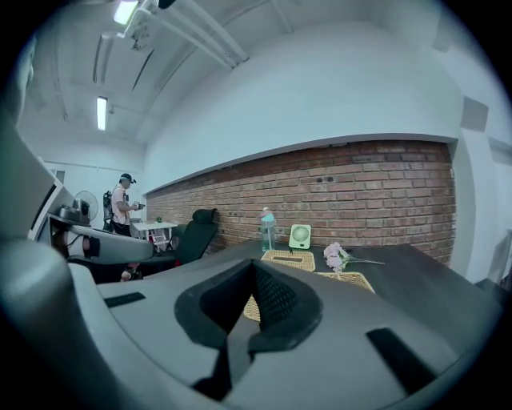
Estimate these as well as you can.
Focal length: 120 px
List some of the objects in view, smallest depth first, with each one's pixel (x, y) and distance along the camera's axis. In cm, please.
pink flower bouquet: [337, 259]; 43.0 cm
clear water bottle: [268, 220]; 71.5 cm
green square fan: [300, 235]; 76.8 cm
black office chair: [198, 233]; 109.1 cm
white table: [156, 230]; 160.4 cm

